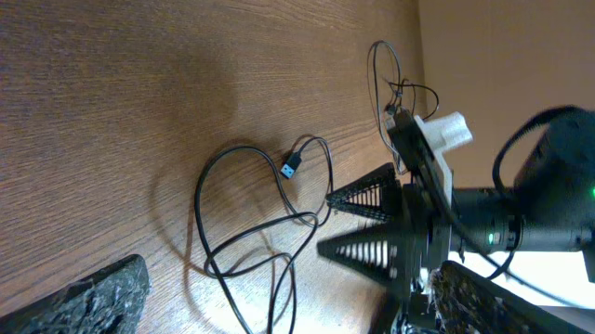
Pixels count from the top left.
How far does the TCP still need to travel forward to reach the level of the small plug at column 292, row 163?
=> 8.5in
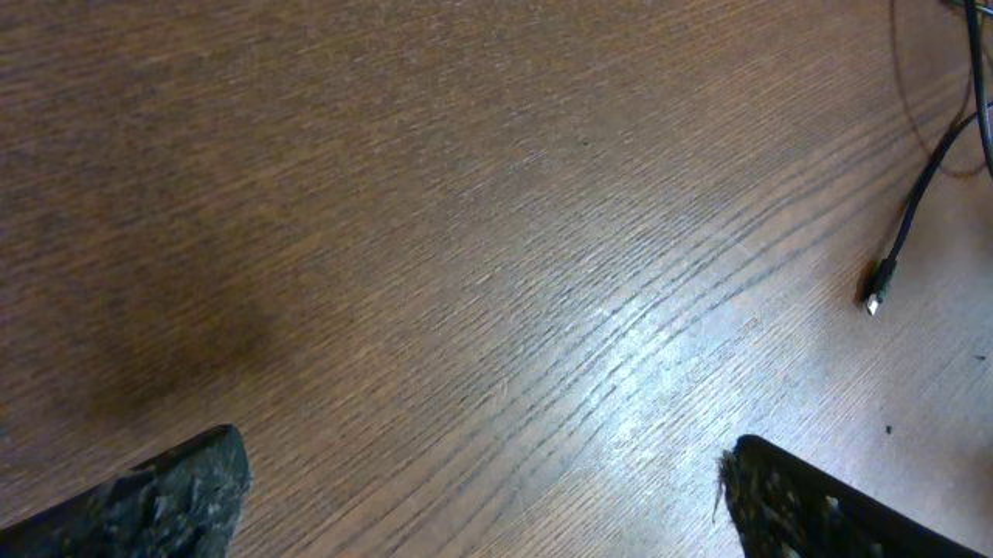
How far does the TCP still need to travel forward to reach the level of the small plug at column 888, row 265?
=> 5.7in
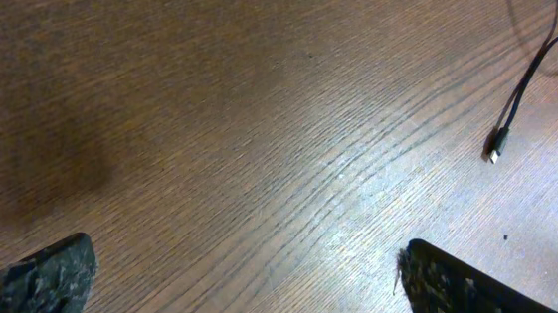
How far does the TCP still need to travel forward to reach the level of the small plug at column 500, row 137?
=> 5.6in
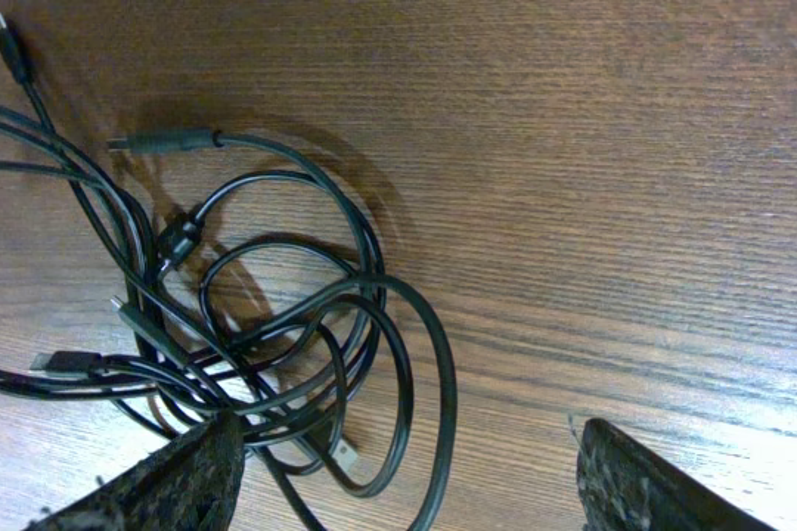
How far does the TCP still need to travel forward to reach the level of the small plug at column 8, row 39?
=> 5.8in
